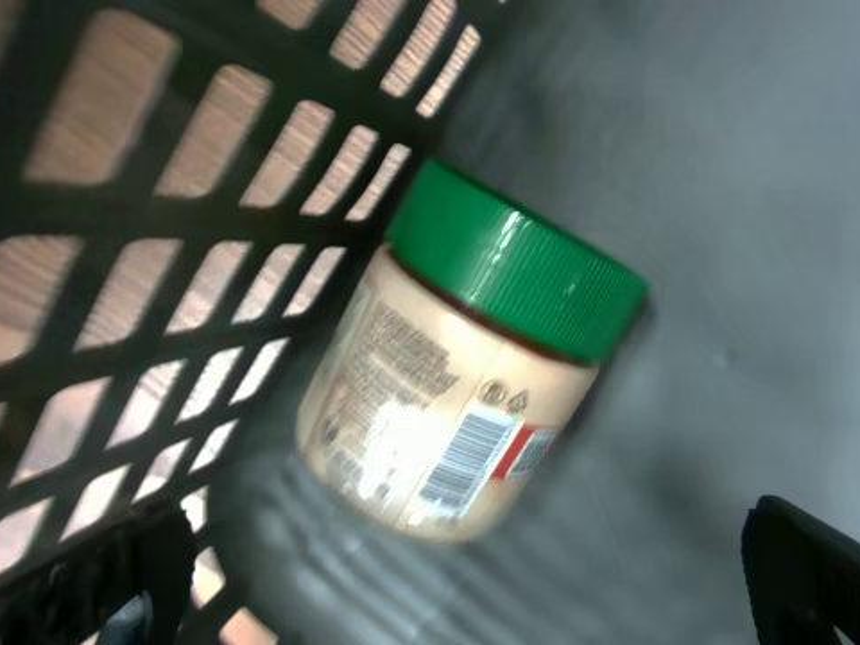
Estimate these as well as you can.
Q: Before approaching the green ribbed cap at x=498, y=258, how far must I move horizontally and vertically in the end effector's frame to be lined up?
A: right by 0.7 centimeters; up by 2.7 centimeters
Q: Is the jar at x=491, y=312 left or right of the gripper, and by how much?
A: right by 0.5 centimeters
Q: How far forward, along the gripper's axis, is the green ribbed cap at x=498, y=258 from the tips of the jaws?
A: 5.5 centimeters
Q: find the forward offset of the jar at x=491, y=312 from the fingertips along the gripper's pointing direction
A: 5.1 centimeters
